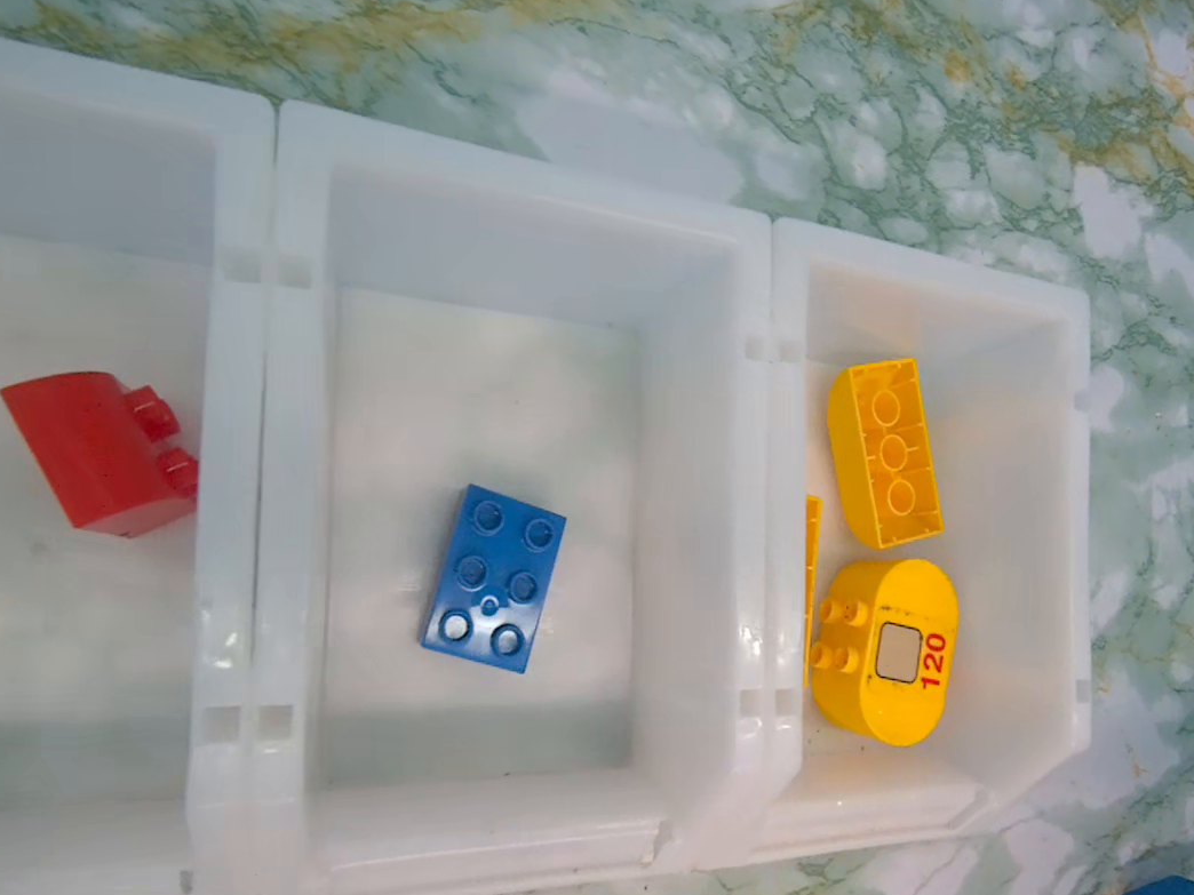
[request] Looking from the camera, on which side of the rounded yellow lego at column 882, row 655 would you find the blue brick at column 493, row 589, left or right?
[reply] Left
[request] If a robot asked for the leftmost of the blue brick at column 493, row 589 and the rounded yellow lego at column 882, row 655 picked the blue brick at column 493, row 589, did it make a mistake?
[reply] No
